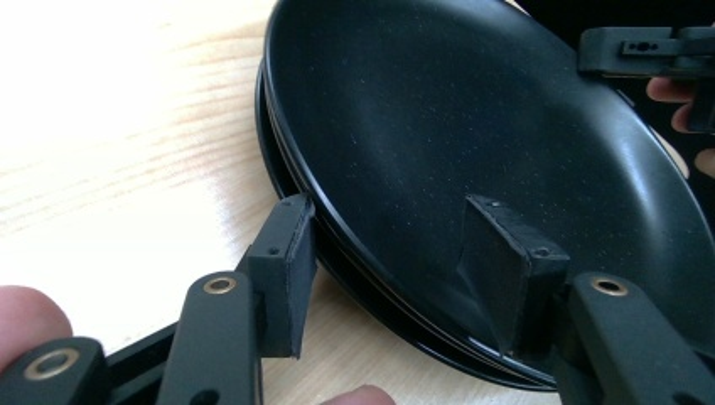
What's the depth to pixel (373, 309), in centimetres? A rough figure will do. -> The camera sees pixel (373, 309) at a depth of 10 centimetres.
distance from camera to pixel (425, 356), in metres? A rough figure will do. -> In camera coordinates, pixel (425, 356) has a depth of 0.14 metres.
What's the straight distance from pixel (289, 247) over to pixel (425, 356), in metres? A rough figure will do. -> As the crow flies, pixel (289, 247) to pixel (425, 356) is 0.09 metres.
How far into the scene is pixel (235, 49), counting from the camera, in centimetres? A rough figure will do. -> The distance from the camera to pixel (235, 49) is 18 centimetres.
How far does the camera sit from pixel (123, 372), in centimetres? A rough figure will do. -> In camera coordinates, pixel (123, 372) has a depth of 6 centimetres.
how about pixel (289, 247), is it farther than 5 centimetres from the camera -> yep
